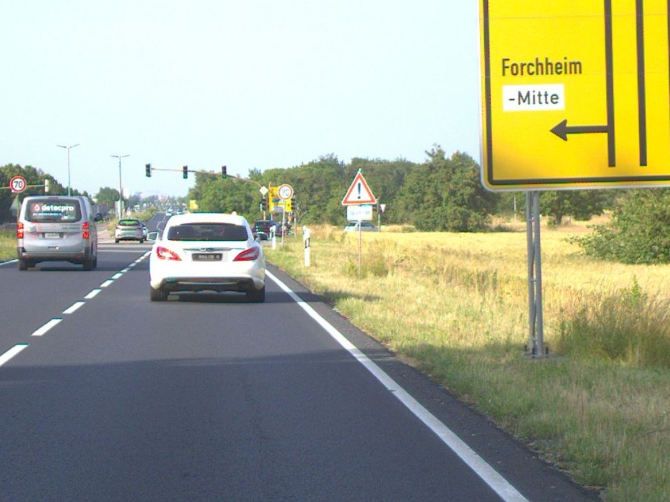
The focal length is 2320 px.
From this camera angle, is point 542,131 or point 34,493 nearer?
point 34,493

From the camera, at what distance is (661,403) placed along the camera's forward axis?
17.3 meters

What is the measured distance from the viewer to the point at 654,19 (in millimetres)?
23908

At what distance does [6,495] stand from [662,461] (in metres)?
3.76

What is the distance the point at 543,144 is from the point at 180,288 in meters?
13.7

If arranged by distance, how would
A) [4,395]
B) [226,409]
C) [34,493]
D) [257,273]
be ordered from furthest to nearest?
[257,273] → [4,395] → [226,409] → [34,493]

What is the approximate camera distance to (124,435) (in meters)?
15.2

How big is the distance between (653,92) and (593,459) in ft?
35.1

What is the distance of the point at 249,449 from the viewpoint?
47.3 feet

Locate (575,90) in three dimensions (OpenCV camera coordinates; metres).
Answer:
(2.47, -1.64, 23.88)

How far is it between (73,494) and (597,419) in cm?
496

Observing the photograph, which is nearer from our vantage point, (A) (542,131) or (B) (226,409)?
(B) (226,409)

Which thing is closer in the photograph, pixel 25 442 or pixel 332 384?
pixel 25 442

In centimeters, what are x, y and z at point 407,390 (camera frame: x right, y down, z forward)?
(59, 113, 1895)

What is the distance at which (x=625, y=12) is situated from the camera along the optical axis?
2389 cm

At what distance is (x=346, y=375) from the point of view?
20491mm

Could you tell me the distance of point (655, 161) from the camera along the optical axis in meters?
23.9

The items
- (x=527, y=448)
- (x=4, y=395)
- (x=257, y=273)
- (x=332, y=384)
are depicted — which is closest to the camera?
(x=527, y=448)

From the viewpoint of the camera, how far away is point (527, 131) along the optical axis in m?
23.9

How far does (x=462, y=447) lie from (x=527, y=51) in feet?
32.6

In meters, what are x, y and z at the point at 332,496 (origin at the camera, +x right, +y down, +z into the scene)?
(-0.01, 1.29, 12.26)

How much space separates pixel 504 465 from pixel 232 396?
5018mm

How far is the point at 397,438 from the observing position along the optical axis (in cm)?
1498
